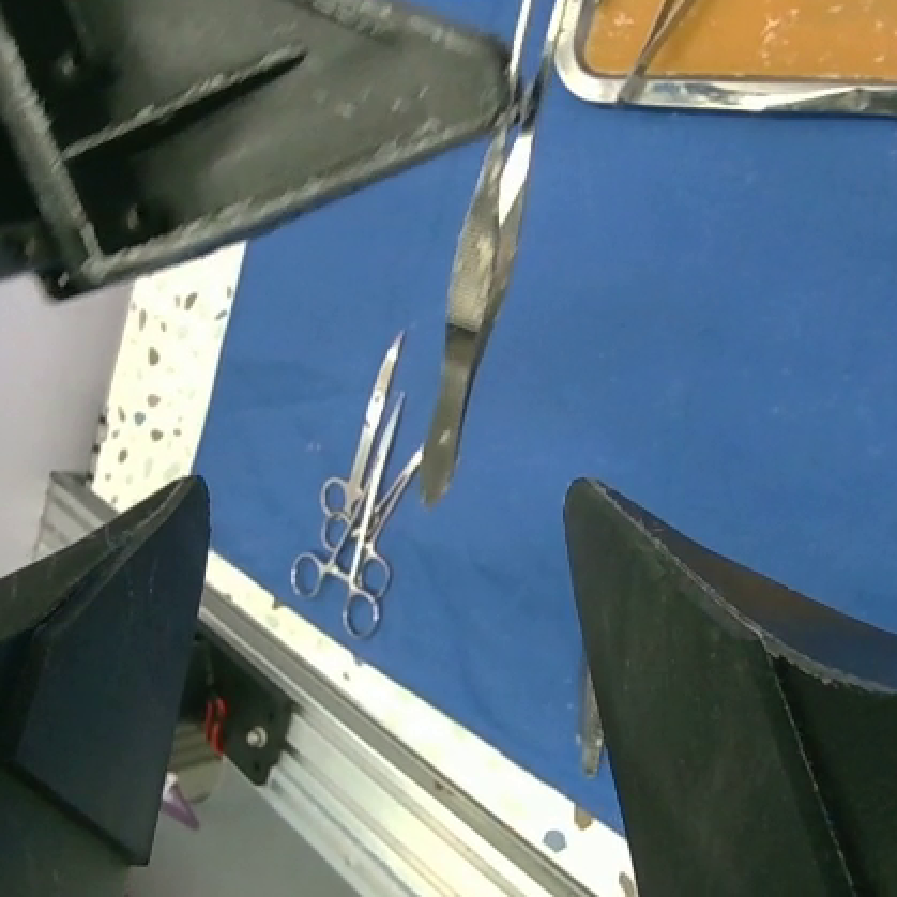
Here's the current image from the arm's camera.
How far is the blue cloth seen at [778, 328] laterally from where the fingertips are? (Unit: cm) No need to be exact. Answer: 18 to the right
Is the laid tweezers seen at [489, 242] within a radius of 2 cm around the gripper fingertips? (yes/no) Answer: No.
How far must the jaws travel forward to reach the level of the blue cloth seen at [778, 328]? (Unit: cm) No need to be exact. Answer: 19
